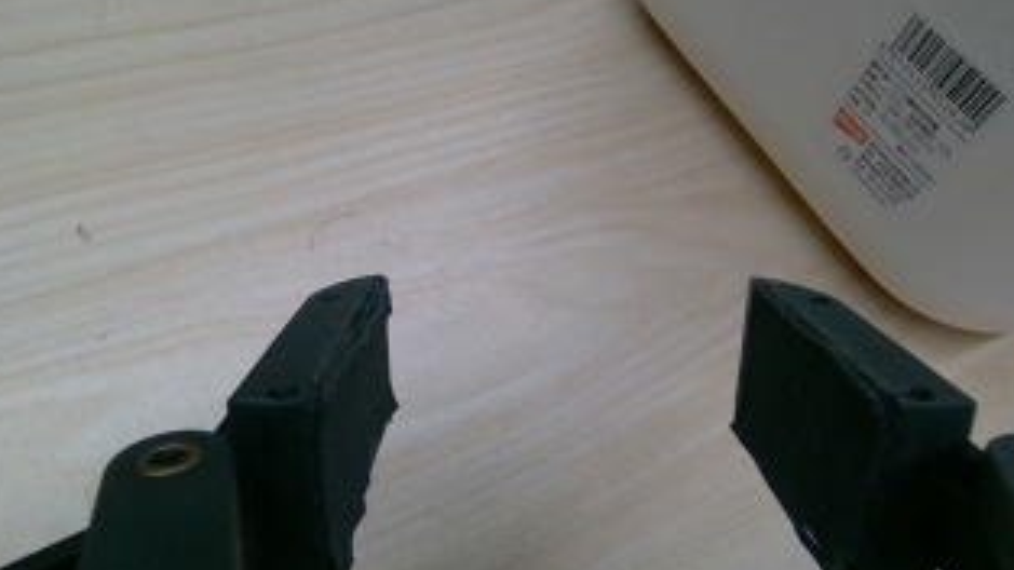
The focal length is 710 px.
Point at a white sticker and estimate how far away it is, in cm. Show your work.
Position in the image: (921, 105)
Opposite edges: (854, 174), (964, 55)
Apparent size = √((964 − 854)² + (174 − 55)²) = 162 px
Actual size ≈ 3.4 cm
Distance from the camera = focal length × actual size ÷ apparent size = 710 × 3.4 ÷ 162 = 14.9 cm
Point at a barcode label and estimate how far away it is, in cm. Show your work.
Position in the image: (921, 46)
Opposite edges: (902, 33), (988, 111)
Apparent size = √((988 − 902)² + (111 − 33)²) = 116 px
Actual size ≈ 2.2 cm
Distance from the camera = focal length × actual size ÷ apparent size = 710 × 2.2 ÷ 116 = 13.5 cm
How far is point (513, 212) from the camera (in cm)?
18.1
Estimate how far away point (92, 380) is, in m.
0.146
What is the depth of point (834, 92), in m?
0.157
